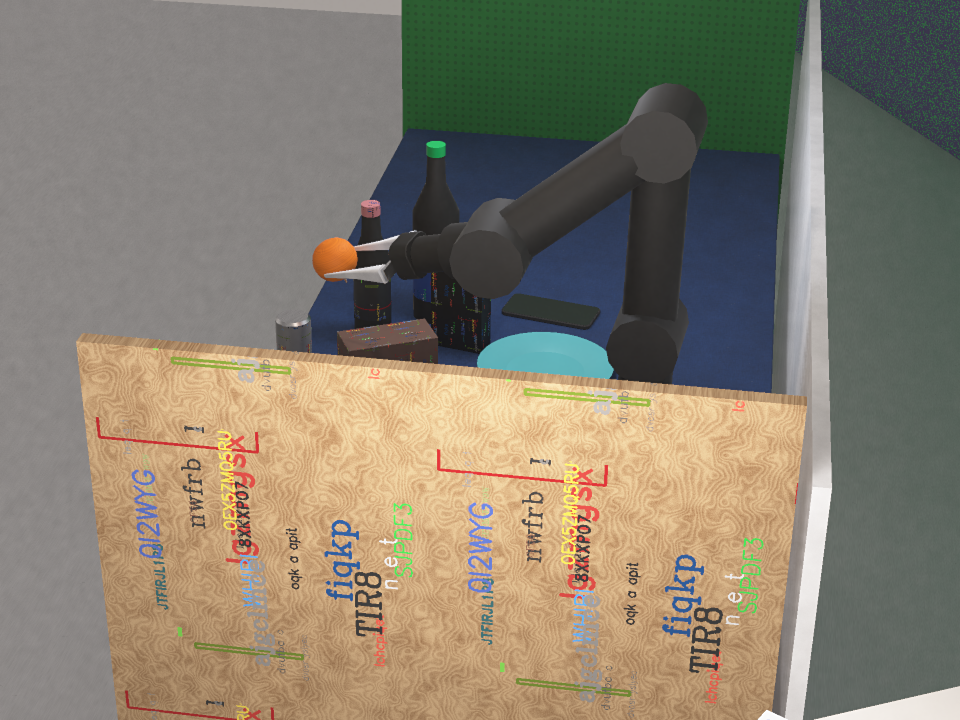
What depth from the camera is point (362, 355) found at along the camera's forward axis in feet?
8.84

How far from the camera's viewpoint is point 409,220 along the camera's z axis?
328.8 centimetres

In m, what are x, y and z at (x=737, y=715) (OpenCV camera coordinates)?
(0.294, 0.406, 2.034)

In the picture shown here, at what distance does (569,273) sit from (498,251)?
0.79 metres

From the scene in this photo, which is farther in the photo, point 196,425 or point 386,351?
point 386,351

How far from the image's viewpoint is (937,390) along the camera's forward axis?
4.58 meters

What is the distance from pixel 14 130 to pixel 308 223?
130.1cm

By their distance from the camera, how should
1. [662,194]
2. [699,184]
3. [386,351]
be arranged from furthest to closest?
[699,184] → [386,351] → [662,194]

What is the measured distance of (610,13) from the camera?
11.520 feet

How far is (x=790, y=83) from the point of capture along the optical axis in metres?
3.52

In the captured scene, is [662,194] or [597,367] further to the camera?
[597,367]

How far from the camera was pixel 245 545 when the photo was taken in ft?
6.66

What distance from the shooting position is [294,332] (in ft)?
8.65

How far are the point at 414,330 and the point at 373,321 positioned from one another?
4.91 inches

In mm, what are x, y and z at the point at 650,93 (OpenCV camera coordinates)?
(226, -353, 2360)

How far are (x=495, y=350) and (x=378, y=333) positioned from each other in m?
0.20

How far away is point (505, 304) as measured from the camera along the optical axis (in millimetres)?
2976

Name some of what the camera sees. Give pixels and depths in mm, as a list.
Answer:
- phone [551,311]: 2953 mm
